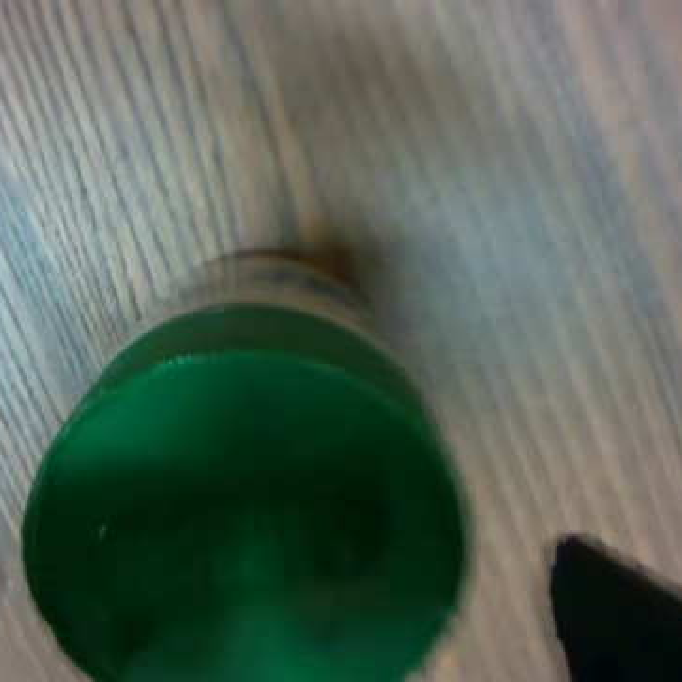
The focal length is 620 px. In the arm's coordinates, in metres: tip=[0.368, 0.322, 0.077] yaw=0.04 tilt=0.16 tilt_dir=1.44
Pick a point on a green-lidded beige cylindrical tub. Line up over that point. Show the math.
Green-lidded beige cylindrical tub: pixel (243, 533)
Spot straight below the gripper: (277, 563)
Offset right in the image ≈ -0.005 m
Offset up in the image ≈ 0.008 m
Image right, in the arm's axes = (cos(yaw), sin(yaw)) = (cos(0.04), sin(0.04)) = (0.999, 0.040)
Image up, in the arm's axes = (-sin(yaw), cos(yaw)) = (-0.040, 0.999)
Move = offset right * image right + offset up * image up = -0.005 * (0.999, 0.040) + 0.008 * (-0.040, 0.999) = (-0.005, 0.008) m
New position = tip + move = (0.368, 0.322) + (-0.005, 0.008) = (0.363, 0.330) m
Distance to move = sqrt((-0.005)^2 + 0.008^2) = 0.009 m
Lined up before moving (within 0.02 m)? 0.009 < 0.02, so yes
